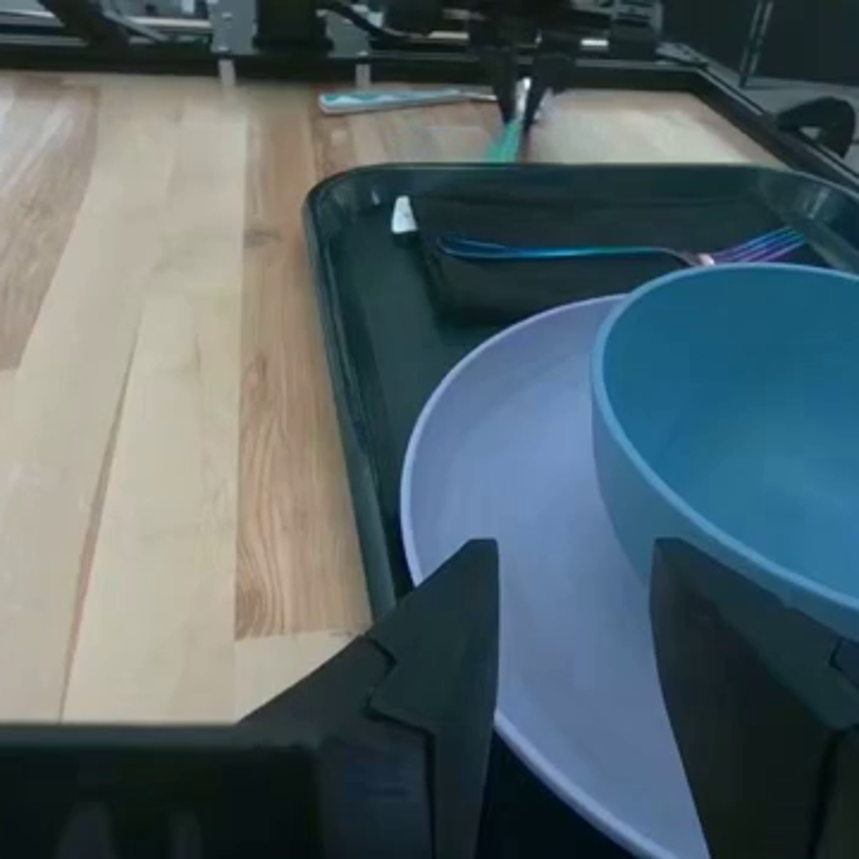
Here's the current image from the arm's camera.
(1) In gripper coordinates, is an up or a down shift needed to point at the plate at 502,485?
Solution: down
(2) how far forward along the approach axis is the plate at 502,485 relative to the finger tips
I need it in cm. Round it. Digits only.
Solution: 16
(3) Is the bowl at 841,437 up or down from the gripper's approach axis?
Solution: down
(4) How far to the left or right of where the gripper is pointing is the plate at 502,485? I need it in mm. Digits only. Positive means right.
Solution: -11
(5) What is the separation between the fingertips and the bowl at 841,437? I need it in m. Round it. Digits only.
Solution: 0.21
